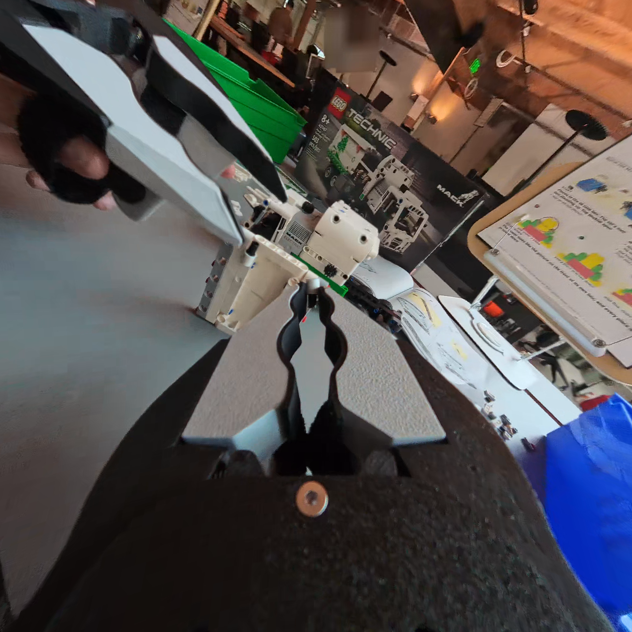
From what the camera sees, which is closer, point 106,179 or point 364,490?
point 364,490

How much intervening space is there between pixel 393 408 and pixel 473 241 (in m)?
0.523

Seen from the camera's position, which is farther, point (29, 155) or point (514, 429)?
point (514, 429)

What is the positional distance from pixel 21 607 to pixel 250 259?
166 mm

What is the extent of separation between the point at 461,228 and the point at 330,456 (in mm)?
1421

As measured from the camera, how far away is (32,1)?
10.3cm

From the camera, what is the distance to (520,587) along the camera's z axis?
0.130 ft

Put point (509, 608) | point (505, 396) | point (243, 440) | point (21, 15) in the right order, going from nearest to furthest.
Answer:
point (509, 608) → point (243, 440) → point (21, 15) → point (505, 396)

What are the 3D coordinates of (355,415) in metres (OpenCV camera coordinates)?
(0.010, 0.026, 0.069)

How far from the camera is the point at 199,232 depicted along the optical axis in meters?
0.286

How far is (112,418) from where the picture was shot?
0.461ft

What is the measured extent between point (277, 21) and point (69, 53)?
21.384 feet

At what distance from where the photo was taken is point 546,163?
2.708 metres

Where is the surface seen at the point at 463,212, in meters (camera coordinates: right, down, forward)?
(0.246, -0.173, 0.442)

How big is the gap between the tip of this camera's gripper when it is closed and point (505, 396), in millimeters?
421

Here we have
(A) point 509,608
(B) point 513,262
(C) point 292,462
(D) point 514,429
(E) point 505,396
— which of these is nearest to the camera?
(A) point 509,608

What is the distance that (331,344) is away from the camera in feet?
0.346

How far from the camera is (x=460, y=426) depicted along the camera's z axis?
6.6 cm

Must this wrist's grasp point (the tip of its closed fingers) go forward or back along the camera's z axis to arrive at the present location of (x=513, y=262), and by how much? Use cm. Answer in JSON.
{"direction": "forward", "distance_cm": 29.3}

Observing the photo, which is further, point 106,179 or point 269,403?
point 106,179

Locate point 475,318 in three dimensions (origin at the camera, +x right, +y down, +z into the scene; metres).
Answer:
(0.347, 0.005, 0.577)

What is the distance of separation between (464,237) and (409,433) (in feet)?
5.003

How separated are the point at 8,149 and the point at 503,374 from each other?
2.058ft

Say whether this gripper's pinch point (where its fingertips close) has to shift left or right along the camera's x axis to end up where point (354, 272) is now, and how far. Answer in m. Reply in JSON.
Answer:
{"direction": "right", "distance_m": 0.059}

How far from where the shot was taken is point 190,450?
62mm

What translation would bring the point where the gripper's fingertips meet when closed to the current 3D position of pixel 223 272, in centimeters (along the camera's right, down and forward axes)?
(-6.3, -1.5, 3.0)

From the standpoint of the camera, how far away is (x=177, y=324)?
19.9cm
